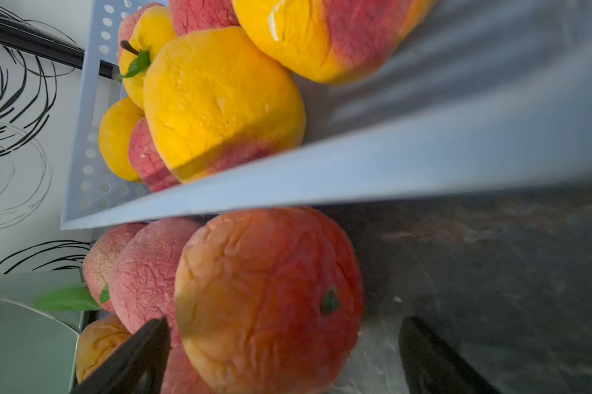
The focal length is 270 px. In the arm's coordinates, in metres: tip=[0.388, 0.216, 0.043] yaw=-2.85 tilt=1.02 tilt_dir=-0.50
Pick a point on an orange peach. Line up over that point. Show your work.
Orange peach: pixel (266, 291)
Going straight down, the gripper lands at: (287, 330)
Error right in the picture: about 0.016 m (measured in the arm's xy plane; from this camera angle, the point appears left of the landing spot)
Error up in the picture: about 0.017 m
Picture right, in the arm's axes = (cos(yaw), sin(yaw)) = (cos(-2.85), sin(-2.85)) = (-0.958, -0.287)
Picture up, in the arm's axes = (-sin(yaw), cos(yaw)) = (0.287, -0.958)
Move = error right * picture right + error up * picture up = 0.016 * (-0.958, -0.287) + 0.017 * (0.287, -0.958) = (-0.010, -0.021) m
New position = tip + move = (0.388, 0.216) + (-0.010, -0.021) = (0.378, 0.195) m
Distance to move = sqrt((-0.010)^2 + (-0.021)^2) = 0.023 m
Lined up before moving (within 0.02 m)? 0.023 >= 0.02, so no
